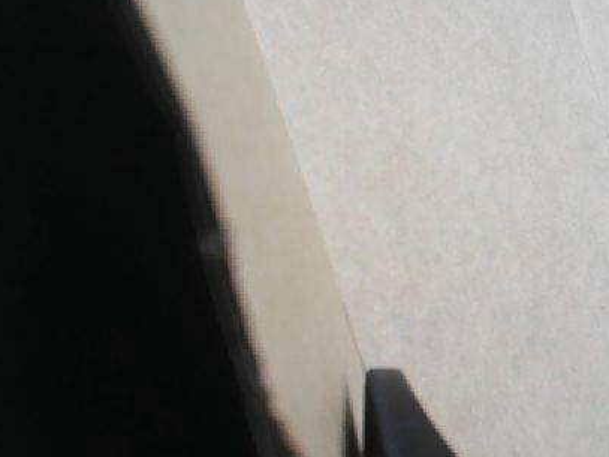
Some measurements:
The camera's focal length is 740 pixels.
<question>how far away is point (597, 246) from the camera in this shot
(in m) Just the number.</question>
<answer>0.271</answer>
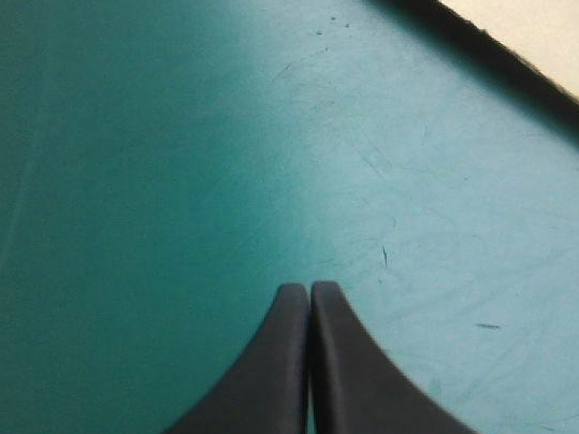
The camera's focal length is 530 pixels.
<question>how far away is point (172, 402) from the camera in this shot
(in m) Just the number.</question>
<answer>0.231</answer>
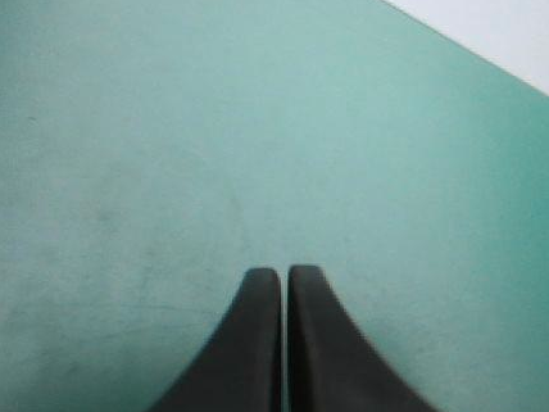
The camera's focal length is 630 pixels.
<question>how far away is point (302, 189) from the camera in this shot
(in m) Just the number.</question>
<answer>0.472</answer>
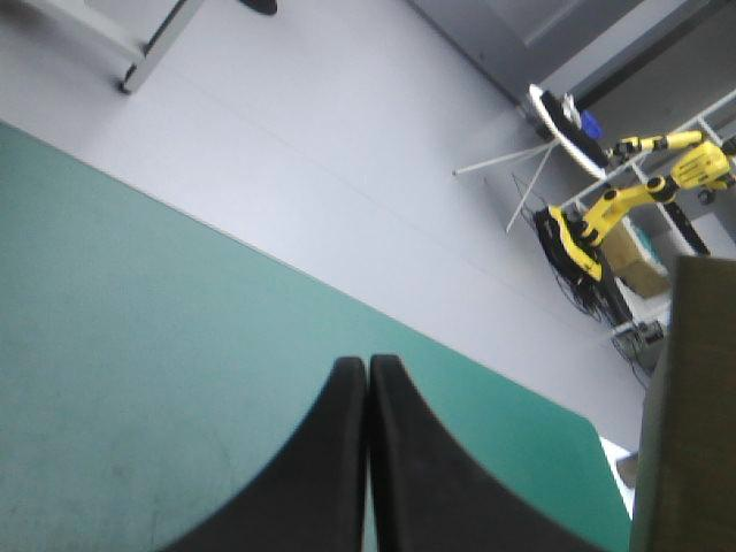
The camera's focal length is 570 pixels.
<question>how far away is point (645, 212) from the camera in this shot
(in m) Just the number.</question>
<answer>4.533</answer>
